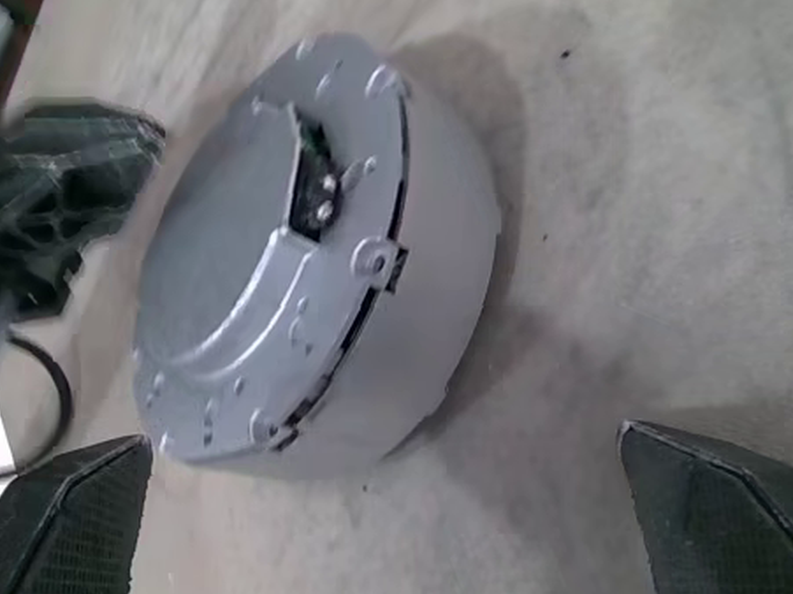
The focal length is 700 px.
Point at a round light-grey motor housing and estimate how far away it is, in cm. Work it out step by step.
Pixel: (317, 268)
Endpoints: (234, 470), (401, 75)
Span in pixels = √((401 - 234)² + (470 - 75)²) = 429 px
Physical span ≈ 7.1 cm
Depth = focal length · physical span / span in pixels = 700 · 7.1 / 429 = 11.6 cm
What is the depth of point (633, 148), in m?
0.110
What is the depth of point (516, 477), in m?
0.115
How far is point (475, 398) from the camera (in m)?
0.124
